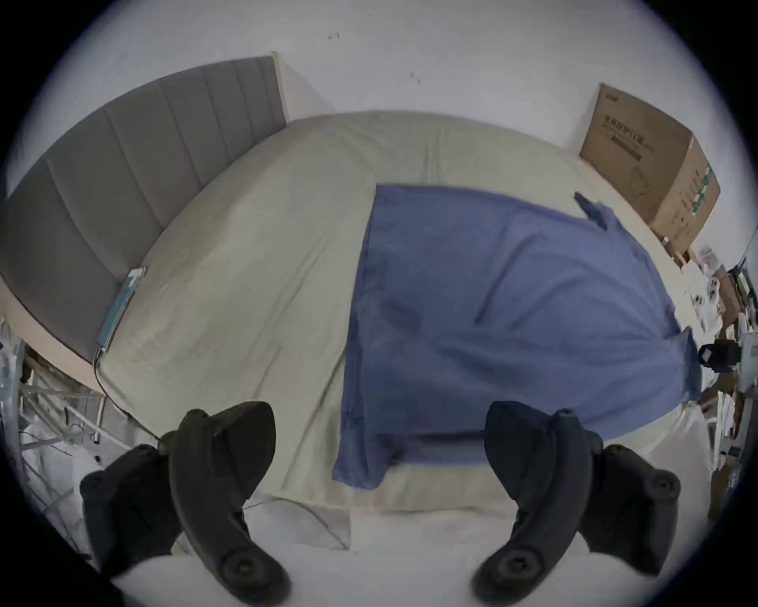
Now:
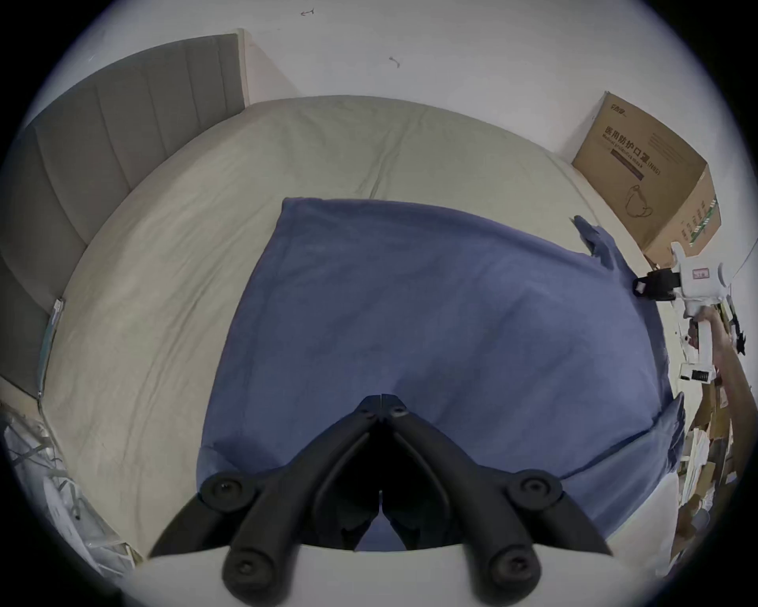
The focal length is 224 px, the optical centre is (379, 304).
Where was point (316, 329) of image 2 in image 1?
[422, 252]
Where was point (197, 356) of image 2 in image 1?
[338, 271]
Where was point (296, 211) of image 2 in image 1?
[388, 192]
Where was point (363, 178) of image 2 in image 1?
[422, 172]
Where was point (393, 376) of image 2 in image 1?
[474, 274]
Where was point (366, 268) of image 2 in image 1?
[444, 223]
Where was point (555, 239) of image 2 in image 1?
[564, 210]
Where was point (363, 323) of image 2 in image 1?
[450, 249]
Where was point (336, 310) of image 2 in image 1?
[432, 242]
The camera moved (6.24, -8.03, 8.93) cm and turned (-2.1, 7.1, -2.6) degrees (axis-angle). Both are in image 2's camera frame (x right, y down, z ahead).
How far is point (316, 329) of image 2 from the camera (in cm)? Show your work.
Match in image 1: (422, 252)
Lens distortion: small
With the camera's turn undone = (422, 252) rotated by (2.1, -7.1, 2.6) degrees = (396, 246)
Parallax in y = 246 − 329 = -83 px
Pixels from centre = 246 − 304 = -58 px
Depth = (focal length × move down − pixels from centre × move ahead) / parallax = (224 × (-8.03) − (-58) × 8.93) / (-83) = (-1798.72 − (-517.94)) / (-83) = -1280.78 / (-83) = 15.4 cm
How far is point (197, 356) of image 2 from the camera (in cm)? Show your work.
Match in image 1: (338, 271)
Lens distortion: too large to triangulate
Depth ≈ 12.3 cm
